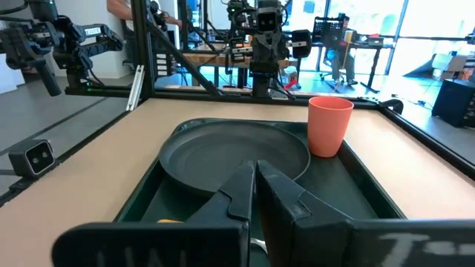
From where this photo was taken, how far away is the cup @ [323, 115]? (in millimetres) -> Approximately 441 millimetres.
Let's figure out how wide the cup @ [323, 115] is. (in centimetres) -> Roughly 6.7 centimetres.
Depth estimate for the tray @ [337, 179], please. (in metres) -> The tray @ [337, 179] sits about 0.405 metres away.
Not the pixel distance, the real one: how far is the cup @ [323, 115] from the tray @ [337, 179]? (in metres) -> Straight line: 0.116 metres.
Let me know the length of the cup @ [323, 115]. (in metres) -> Roughly 0.119 metres at its longest.
